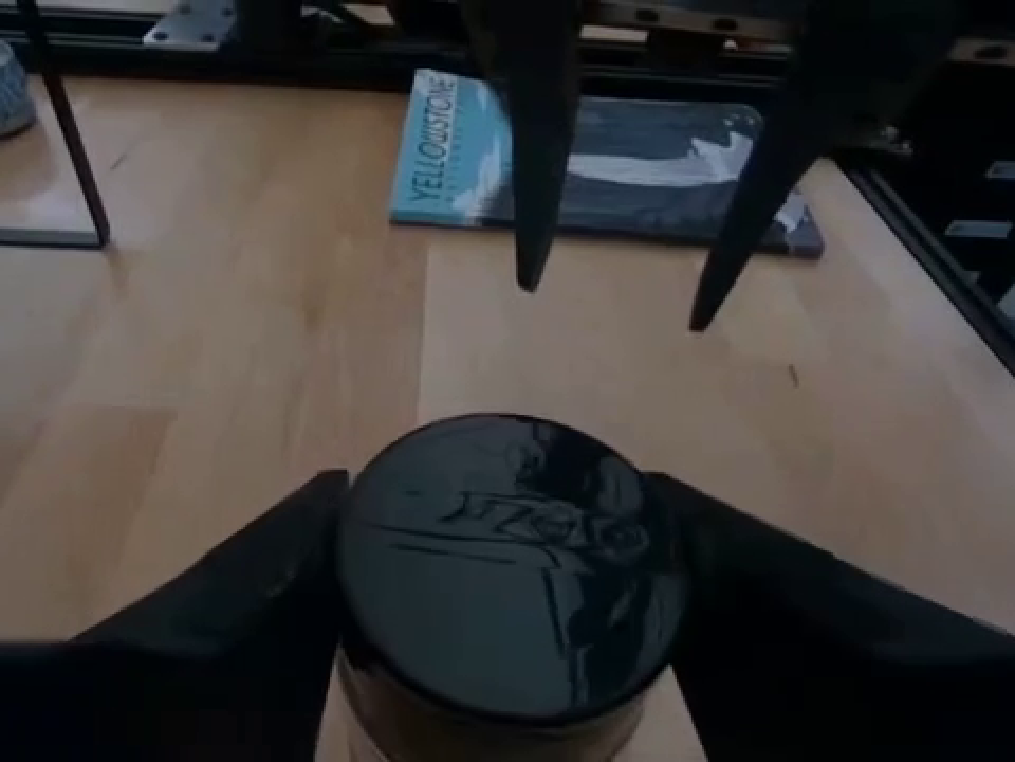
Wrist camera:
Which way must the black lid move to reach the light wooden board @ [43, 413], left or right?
left
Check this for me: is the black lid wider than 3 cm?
yes
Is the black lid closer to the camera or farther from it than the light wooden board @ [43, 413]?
closer
